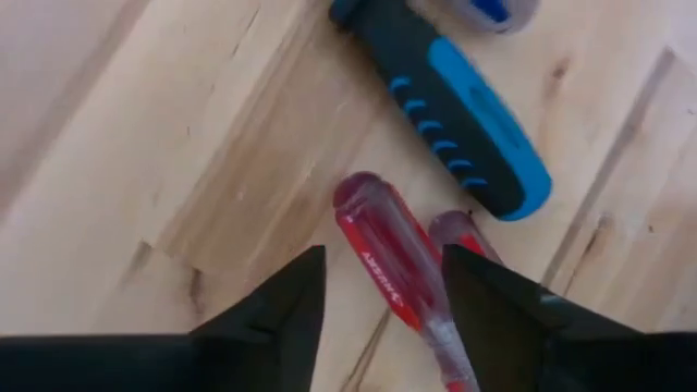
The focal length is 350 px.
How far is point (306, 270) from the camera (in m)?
0.084
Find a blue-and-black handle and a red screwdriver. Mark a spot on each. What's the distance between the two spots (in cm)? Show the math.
Blue-and-black handle: pixel (452, 92), depth ≈ 13.3 cm
Red screwdriver: pixel (381, 250), depth ≈ 13.8 cm
Gap across the image ≈ 6.7 cm
Depth gap = 13.8 - 13.3 = 0.5 cm
Straight-line distance = √(gap across the image² + depth gap²) = √(6.7² + 0.5²) = 6.7 cm
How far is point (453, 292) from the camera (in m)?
0.095
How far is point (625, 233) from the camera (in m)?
0.198
